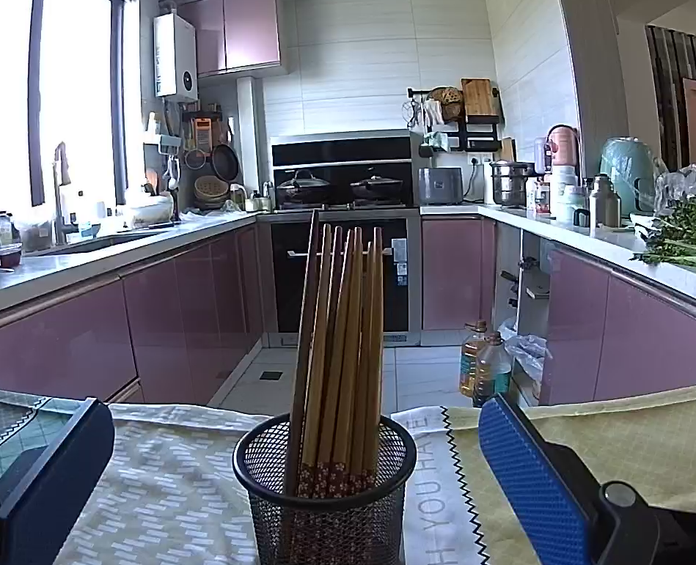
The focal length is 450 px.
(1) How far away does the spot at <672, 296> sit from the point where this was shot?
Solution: 0.659 metres.
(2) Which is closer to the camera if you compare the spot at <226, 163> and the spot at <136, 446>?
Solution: The spot at <136, 446>.
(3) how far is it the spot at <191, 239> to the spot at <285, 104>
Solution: 1.621 metres.
